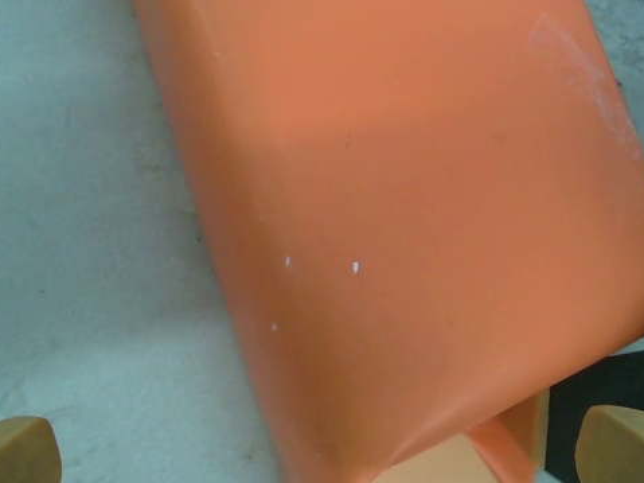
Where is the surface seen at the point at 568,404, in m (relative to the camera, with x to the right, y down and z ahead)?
(0.087, 0.058, 0.187)

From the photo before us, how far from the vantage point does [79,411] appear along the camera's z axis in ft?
0.563

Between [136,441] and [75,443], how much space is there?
0.019 metres

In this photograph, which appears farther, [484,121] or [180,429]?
[180,429]

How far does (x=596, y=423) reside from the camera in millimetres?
89

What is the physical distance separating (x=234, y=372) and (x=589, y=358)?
119 millimetres

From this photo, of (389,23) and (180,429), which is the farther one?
(180,429)

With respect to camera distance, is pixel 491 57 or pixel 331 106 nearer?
pixel 331 106

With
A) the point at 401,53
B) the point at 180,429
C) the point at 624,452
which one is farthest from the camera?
the point at 180,429

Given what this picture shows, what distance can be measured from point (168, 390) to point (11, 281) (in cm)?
6.5

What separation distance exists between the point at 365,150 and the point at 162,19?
66 millimetres

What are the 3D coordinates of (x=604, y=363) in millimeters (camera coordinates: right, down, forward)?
(96, 42, 180)

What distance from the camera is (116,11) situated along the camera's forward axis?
0.675 feet

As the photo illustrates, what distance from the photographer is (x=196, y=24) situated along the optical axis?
0.135 meters

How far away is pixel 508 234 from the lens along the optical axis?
0.508ft

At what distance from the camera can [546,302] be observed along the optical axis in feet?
0.510

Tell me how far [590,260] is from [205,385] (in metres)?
0.136

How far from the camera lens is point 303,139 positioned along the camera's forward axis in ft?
0.448

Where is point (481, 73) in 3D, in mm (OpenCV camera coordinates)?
(49, -52, 163)

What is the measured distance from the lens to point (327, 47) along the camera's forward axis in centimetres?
14.4

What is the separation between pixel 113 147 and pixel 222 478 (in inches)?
4.99

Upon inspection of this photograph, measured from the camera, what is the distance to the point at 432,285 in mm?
143

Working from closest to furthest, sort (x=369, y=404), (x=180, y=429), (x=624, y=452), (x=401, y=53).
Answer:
(x=624, y=452), (x=369, y=404), (x=401, y=53), (x=180, y=429)
